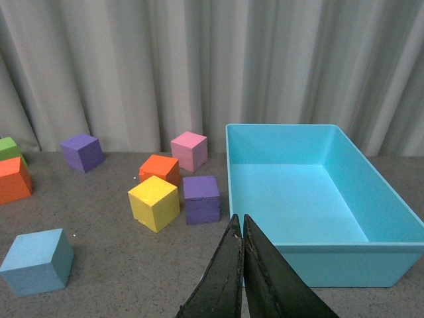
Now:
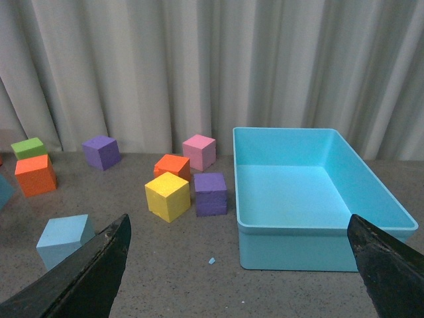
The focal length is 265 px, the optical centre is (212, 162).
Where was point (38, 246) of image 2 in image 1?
[1, 270]
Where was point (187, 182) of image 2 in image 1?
[175, 187]
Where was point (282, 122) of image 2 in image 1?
[278, 117]
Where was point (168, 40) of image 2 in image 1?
[153, 28]
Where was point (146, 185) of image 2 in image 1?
[130, 192]
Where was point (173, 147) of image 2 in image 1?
[162, 144]
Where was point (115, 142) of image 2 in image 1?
[97, 141]
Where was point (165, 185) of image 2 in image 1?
[151, 192]
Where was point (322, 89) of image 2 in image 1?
[321, 81]
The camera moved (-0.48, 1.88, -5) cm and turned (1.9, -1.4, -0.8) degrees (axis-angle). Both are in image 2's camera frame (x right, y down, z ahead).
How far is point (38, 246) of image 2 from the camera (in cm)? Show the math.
Match in image 1: (1, 270)
Lens distortion: small
Corrected for the turn = (1, 270) rotated by (-1.9, 1.4, 0.8) degrees = (7, 275)
Parallax in x = 7 - 38 = -31 px
Pixels from centre = 7 - 212 = -205 px
Depth = (focal length * move right - pixels from centre * move ahead) / parallax = (265 * (-0.48) - (-205) * (-5)) / (-31) = (-127.2 - 1025) / (-31) = -1152.2 / (-31) = 37.2 cm
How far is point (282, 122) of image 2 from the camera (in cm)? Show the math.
Match in image 1: (278, 117)
Lens distortion: small
Corrected for the turn = (278, 117) rotated by (-1.9, 1.4, 0.8) degrees = (285, 127)
Parallax in y = 127 - 122 = 5 px, too small to triangulate
Estimated depth: about 71.7 cm
